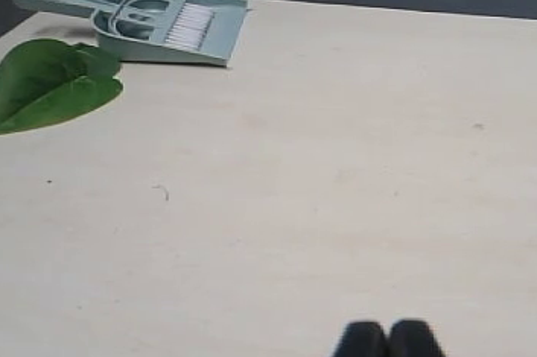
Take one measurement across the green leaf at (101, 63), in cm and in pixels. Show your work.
Real span ≈ 2.9 cm
Edges: (81, 57), (118, 69)
Span in pixels = √((118 - 81)² + (69 - 57)²) = 39 px
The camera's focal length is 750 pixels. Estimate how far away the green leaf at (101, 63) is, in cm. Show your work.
Distance from the camera = focal length · real span / span in pixels = 750 · 2.9 / 39 = 55.8 cm
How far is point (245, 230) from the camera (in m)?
0.423
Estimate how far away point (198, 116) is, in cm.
53.0
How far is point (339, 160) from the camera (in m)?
0.483
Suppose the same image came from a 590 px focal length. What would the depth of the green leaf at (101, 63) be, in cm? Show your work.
Distance from the camera = focal length · real span / span in pixels = 590 · 2.9 / 39 = 43.9 cm
